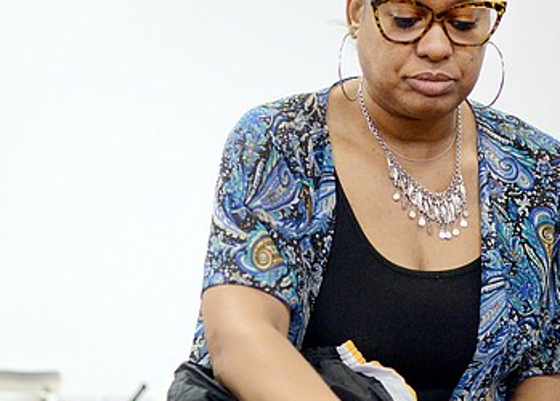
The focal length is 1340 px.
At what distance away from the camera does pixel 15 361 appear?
12.2 ft

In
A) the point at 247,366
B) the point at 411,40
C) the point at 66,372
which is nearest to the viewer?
the point at 247,366

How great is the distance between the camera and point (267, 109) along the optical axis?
1.47 meters

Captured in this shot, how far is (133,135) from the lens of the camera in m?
3.89

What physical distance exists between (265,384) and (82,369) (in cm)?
259

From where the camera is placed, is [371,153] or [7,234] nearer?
[371,153]

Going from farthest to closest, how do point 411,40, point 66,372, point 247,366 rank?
point 66,372 → point 411,40 → point 247,366

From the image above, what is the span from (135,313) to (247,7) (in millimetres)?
972

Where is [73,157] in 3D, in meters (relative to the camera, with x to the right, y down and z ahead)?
(-0.60, -0.12, 3.86)

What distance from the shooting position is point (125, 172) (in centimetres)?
386

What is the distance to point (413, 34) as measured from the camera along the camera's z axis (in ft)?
4.83

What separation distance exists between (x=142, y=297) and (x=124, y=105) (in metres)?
0.58

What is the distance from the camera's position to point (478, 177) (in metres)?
1.55

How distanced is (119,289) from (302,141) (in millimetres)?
2389

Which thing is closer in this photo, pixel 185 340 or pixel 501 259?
pixel 501 259

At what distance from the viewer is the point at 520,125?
5.39 feet

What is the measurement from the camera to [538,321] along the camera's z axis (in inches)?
59.2

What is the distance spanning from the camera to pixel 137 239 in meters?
3.82

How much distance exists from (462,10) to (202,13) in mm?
2567

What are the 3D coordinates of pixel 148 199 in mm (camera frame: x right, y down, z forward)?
(-379, -2, 3843)

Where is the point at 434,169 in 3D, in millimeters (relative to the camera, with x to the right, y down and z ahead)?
(176, -36, 1560)

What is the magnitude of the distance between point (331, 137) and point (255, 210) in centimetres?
18
